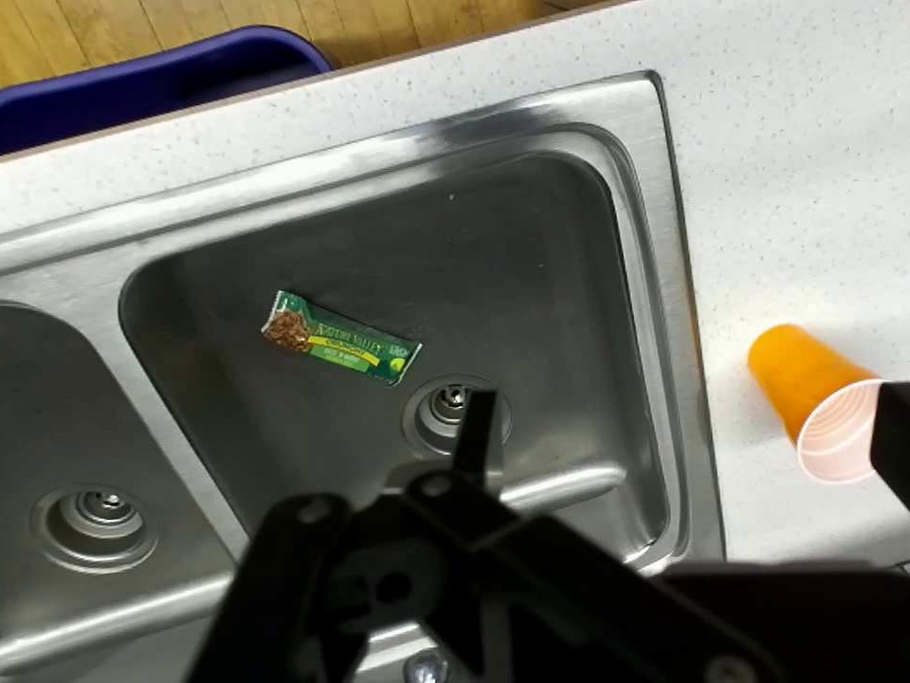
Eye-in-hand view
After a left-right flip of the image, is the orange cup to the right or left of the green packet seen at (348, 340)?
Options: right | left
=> left
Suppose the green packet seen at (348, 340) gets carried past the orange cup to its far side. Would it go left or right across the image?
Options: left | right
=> right
